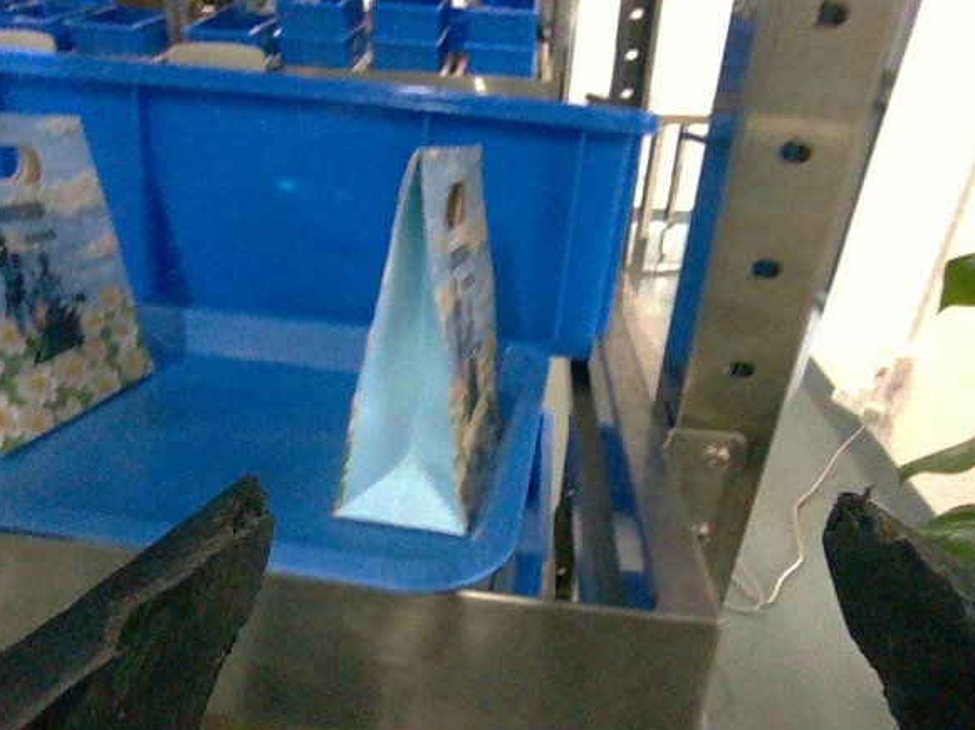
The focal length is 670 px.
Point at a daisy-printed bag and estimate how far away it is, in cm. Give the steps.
Position in the image: (31, 284)
Edge pixels: (45, 116), (45, 433)
Apparent size = 433 − 116 = 317 px
Physical size ≈ 16.5 cm
Distance from the camera = focal length × physical size / apparent size = 670 × 16.5 / 317 = 34.9 cm
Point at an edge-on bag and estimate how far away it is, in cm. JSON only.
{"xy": [433, 353], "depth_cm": 27.1}
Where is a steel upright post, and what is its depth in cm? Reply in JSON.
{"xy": [794, 217], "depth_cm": 27.9}
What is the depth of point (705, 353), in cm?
31.0
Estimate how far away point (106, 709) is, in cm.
6.6
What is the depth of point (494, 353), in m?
0.38
